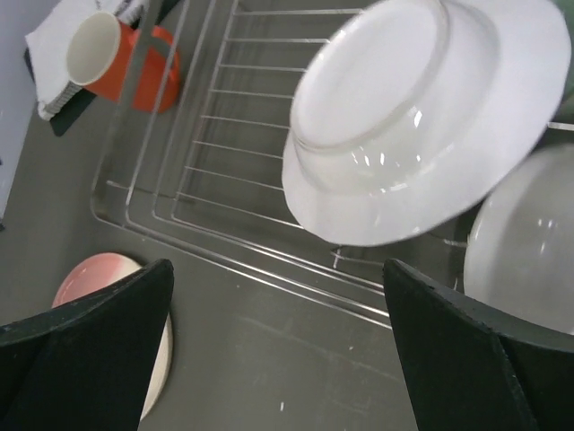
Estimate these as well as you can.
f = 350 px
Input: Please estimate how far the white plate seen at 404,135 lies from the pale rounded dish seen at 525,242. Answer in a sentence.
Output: They're about 119 millimeters apart.
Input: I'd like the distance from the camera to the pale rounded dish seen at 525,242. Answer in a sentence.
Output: The camera is 231 millimeters from the pale rounded dish seen at 525,242.
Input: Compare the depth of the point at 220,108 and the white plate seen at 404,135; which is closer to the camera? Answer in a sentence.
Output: The white plate seen at 404,135 is closer.
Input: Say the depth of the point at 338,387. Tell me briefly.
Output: About 310 millimeters.
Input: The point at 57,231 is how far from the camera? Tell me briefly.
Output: Estimated at 502 millimeters.
